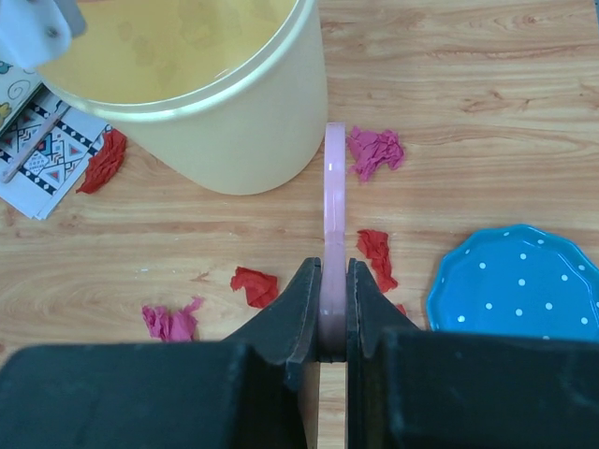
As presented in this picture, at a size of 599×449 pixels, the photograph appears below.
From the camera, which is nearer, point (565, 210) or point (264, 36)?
point (565, 210)

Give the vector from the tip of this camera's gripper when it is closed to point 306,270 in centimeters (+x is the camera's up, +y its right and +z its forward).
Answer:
(0.2, -0.4, -2.1)

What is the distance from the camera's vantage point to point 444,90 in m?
0.50

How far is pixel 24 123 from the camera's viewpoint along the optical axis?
58.8 centimetres

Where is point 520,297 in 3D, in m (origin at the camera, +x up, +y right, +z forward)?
(-0.080, 0.242, 0.419)

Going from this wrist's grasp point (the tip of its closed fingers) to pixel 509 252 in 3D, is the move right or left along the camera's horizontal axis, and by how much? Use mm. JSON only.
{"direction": "right", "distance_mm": 229}

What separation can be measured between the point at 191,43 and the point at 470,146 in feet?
1.20

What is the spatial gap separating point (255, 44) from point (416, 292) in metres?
0.37

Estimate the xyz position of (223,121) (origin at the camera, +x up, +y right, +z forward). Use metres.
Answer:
(0.077, -0.056, 0.303)

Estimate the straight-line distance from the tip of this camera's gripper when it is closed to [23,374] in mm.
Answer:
118

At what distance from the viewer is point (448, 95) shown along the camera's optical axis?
19.64 inches

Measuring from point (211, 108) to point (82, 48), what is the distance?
0.18 m

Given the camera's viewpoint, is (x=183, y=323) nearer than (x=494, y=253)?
No

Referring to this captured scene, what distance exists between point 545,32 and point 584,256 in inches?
11.95

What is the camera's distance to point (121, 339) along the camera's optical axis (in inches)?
19.36

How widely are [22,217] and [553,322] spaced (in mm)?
661

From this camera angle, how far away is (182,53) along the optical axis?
0.51 metres

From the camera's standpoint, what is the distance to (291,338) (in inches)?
3.20

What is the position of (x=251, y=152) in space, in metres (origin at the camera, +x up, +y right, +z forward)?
(0.067, -0.044, 0.376)

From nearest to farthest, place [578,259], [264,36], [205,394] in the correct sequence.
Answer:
[205,394]
[578,259]
[264,36]

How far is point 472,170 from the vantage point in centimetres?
47.1

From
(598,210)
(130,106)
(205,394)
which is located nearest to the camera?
(205,394)

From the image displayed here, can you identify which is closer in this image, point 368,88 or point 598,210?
point 598,210

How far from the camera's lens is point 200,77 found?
0.54m

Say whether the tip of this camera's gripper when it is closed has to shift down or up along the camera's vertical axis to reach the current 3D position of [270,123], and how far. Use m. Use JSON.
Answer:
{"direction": "up", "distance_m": 0.103}

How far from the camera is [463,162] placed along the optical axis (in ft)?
1.56

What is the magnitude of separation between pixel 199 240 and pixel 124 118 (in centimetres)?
24.5
